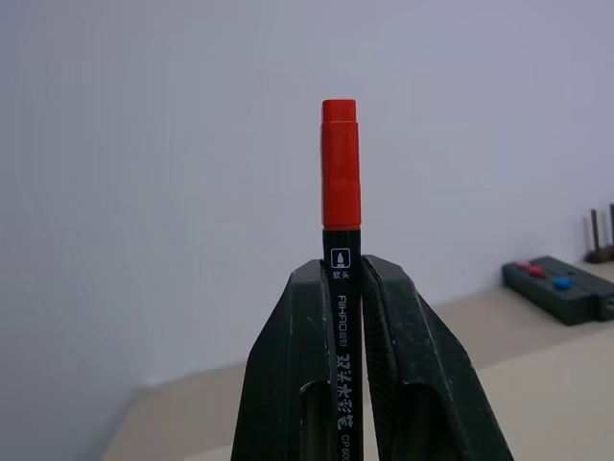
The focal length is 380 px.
For pixel (344, 322) versus pixel (413, 364), the deeper object is pixel (344, 322).
The straight-line distance between the red-capped marker at (342, 192) and pixel (369, 270) is 21 mm.
Relative to pixel (347, 227), pixel (593, 263) is further back by 589 mm.
Measured point to point, pixel (593, 263) and pixel (344, 322) are 784 mm apart.
The direct distance between pixel (573, 301) and pixel (413, 364) works out to 574 mm.
